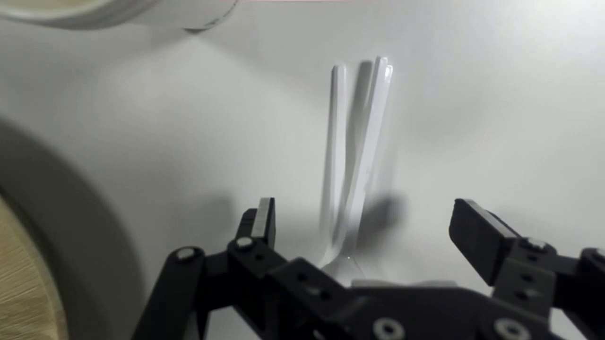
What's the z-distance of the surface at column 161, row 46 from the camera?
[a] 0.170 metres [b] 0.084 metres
[a] 0.170 metres
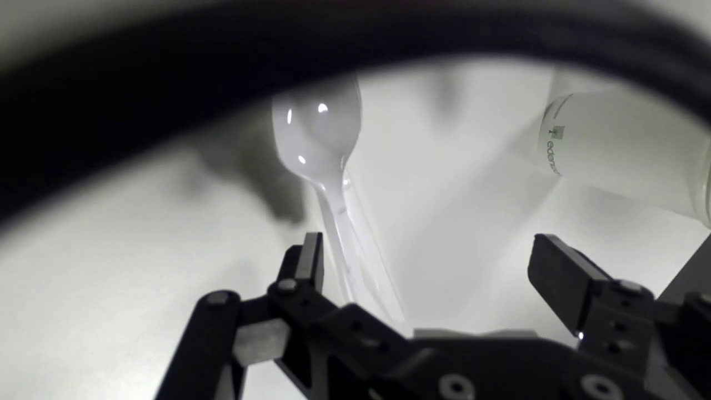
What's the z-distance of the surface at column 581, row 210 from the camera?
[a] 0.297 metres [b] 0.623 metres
[a] 0.297 metres
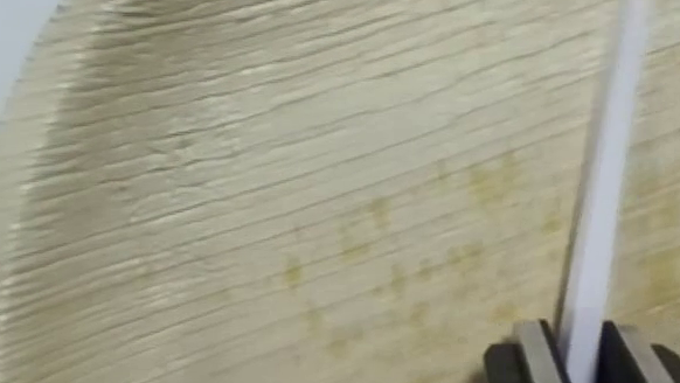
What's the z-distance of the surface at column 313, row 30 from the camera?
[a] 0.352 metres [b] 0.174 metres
[b] 0.174 metres
